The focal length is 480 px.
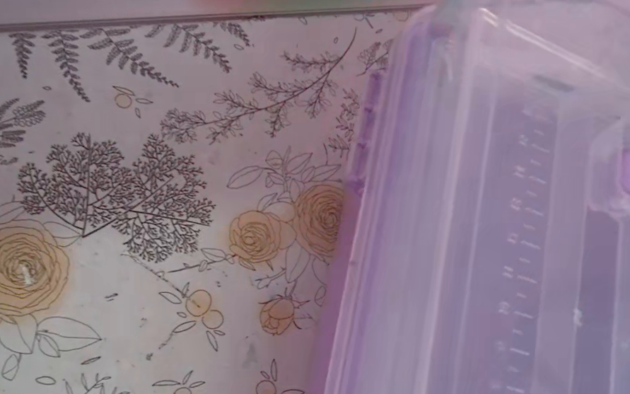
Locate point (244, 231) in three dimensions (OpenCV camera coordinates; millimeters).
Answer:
(-36, 19, 250)

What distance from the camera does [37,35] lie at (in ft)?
0.847

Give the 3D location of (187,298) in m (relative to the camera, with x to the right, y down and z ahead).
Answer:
(-0.062, 0.048, 0.232)

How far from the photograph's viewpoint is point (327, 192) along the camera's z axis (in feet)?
0.880

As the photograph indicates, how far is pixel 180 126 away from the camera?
26.0 centimetres

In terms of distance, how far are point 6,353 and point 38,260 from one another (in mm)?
40

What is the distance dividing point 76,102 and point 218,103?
0.222 feet

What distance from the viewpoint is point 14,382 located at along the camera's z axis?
8.04 inches

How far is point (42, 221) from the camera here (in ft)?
0.750

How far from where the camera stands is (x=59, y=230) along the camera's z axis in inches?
9.02

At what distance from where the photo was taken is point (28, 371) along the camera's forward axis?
20.7cm

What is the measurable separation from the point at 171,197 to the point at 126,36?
8.4 cm

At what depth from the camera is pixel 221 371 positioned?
0.225 m

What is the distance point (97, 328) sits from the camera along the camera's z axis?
0.219 metres

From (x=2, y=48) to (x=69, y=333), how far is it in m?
0.132

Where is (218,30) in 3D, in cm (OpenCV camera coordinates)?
(-5.2, -8.2, 28.4)

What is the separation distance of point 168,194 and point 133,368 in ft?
0.264
